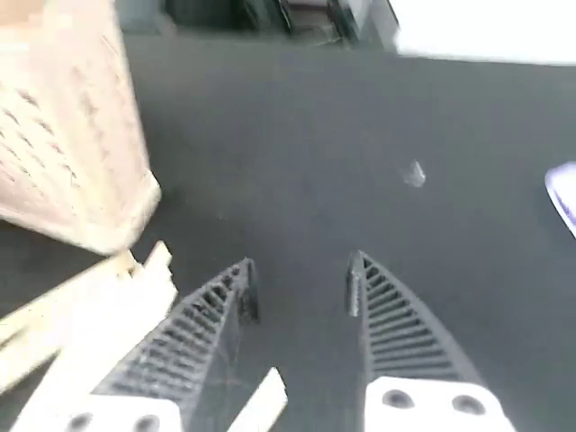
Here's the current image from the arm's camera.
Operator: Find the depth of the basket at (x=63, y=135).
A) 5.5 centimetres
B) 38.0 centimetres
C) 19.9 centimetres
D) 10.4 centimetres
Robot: C)
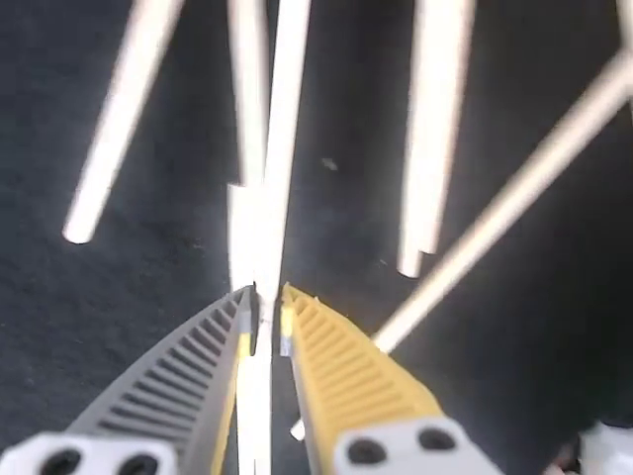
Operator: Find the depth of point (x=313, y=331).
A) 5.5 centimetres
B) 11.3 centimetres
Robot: B)
